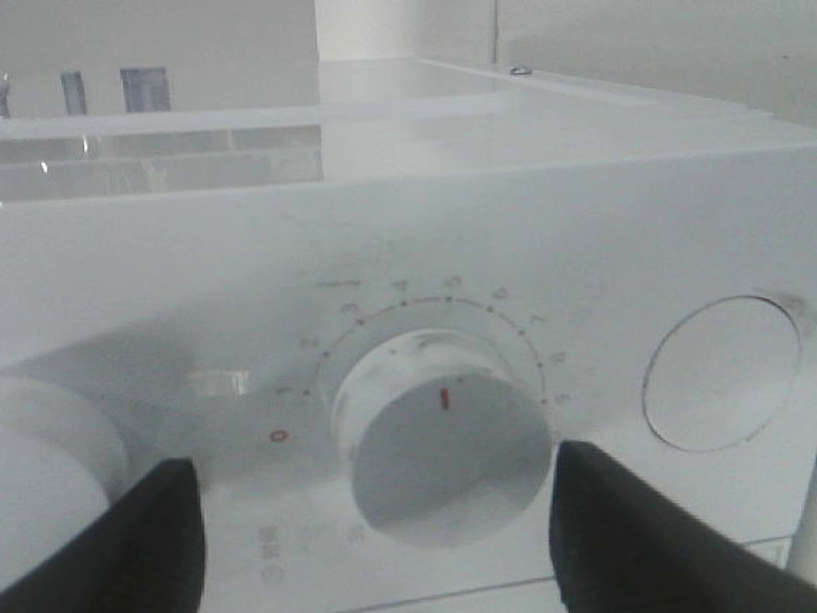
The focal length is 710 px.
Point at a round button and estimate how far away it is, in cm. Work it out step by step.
Pixel: (723, 373)
Opposite edges: (657, 437), (784, 310)
Size in the image = √((784 − 657)² + (437 − 310)²) = 180 px
Real size ≈ 3.5 cm
Depth = focal length × real size ÷ size in the image = 710 × 3.5 ÷ 180 = 13.8 cm
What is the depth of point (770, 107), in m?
0.18
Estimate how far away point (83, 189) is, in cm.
11.7
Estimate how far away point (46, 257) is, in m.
0.11
